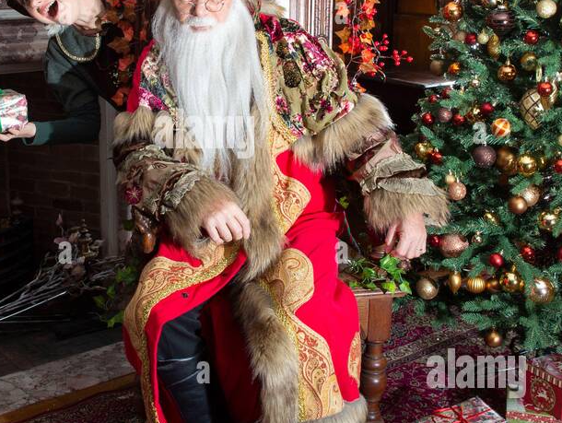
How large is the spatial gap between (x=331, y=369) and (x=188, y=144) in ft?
2.41

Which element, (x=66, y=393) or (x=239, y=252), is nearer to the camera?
(x=239, y=252)

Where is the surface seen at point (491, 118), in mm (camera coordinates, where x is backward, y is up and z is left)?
(-3372, 330, -738)

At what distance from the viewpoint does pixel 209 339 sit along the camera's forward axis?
107 inches

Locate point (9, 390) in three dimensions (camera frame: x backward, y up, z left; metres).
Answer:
(-3.56, -0.69, 1.04)

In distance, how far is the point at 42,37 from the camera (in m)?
3.84

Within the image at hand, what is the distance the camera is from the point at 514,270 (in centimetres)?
341

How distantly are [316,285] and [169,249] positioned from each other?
0.42m

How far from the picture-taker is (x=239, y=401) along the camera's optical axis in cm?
273

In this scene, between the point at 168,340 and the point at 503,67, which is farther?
the point at 503,67

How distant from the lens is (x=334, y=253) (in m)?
2.75

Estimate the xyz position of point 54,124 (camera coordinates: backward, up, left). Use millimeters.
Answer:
(-2965, 279, 728)

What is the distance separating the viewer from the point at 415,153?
11.6 feet

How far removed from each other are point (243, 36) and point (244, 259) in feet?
2.07

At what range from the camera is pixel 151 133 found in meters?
2.64

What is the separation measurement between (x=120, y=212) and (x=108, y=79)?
1298mm

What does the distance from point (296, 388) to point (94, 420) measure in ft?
3.66

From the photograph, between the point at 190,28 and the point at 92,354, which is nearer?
the point at 190,28

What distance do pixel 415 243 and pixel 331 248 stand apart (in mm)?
240

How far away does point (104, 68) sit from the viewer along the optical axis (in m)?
3.14

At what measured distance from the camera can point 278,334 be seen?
249 cm
